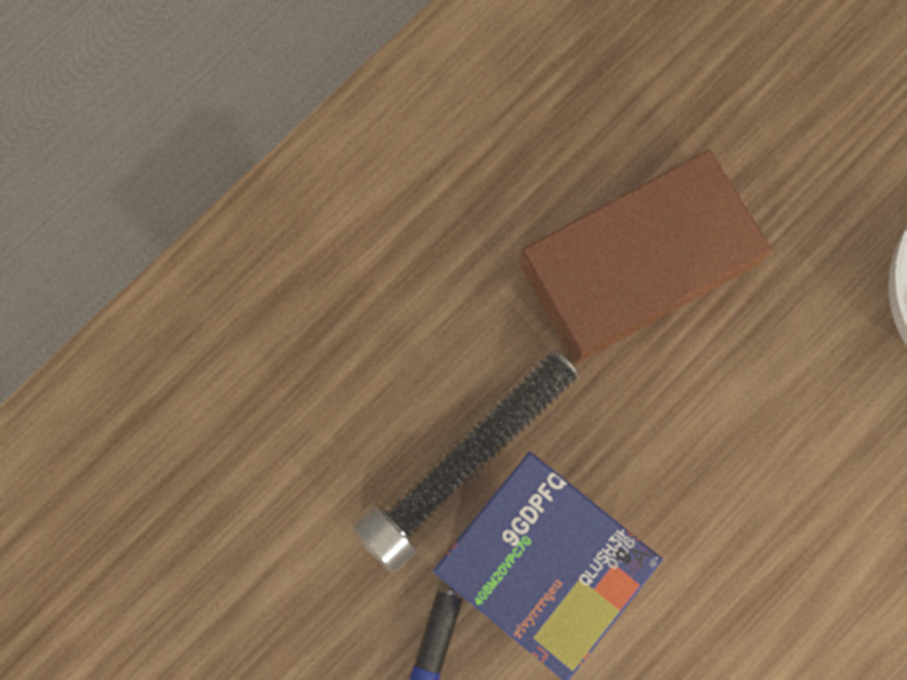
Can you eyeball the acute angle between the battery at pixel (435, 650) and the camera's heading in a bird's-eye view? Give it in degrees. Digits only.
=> 21
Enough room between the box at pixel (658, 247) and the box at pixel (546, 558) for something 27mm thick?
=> Yes
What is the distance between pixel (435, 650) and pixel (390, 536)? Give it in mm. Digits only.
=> 47
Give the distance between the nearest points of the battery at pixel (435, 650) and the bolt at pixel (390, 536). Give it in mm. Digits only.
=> 16
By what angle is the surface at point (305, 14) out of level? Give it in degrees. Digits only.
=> 90
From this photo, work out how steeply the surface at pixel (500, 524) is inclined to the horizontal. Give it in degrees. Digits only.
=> 0
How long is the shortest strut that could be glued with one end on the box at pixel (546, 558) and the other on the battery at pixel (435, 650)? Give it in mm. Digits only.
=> 4
